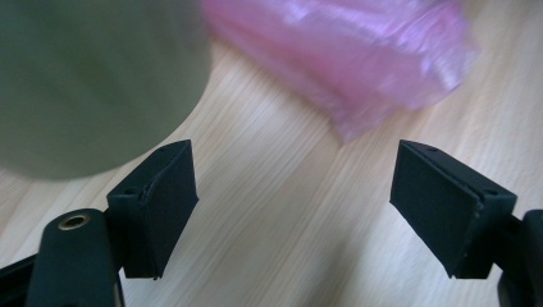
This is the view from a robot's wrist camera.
Is the spot at <50, 151> in front of the spot at <71, 187>, as seen from the camera?
[A] Yes
[B] No

A

In this picture, how far from the camera is the spot at <471, 134>?
[A] 31.6 cm
[B] 15.5 cm
[C] 64.1 cm
[D] 130.0 cm

B

The spot at <81, 94> or the spot at <448, 253>, which one's closer?
[A] the spot at <448, 253>
[B] the spot at <81, 94>

A

Check: the spot at <138, 99> nearer than 7 cm to camera?
[A] No
[B] Yes

A

The spot at <415, 252> closer than 5.3 cm to the lens?
[A] No
[B] Yes

A

